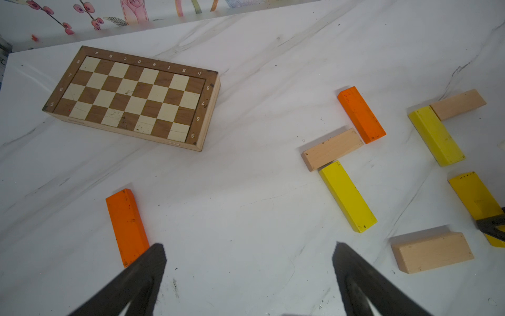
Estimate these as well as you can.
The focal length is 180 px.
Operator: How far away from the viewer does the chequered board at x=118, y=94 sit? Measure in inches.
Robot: Somewhere near 10.6 in.
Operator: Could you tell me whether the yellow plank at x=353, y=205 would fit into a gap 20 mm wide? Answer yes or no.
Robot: No.
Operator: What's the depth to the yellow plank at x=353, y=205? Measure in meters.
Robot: I'd estimate 0.238 m.
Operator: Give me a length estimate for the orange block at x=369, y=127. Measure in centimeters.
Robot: That's around 8.7 cm.
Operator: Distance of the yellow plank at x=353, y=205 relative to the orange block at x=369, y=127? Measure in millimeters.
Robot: approx 117 mm
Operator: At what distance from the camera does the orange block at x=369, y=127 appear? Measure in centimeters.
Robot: Roughly 27.2 cm.
